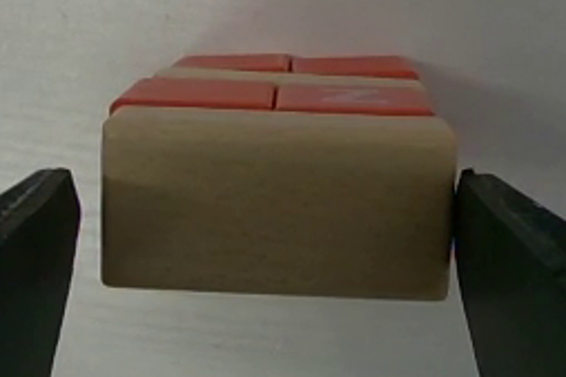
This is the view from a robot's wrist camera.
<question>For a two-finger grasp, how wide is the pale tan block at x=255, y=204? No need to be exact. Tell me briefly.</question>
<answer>About 0.03 metres across.</answer>
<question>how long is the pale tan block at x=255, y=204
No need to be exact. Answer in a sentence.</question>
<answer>My estimate is 0.06 metres.</answer>
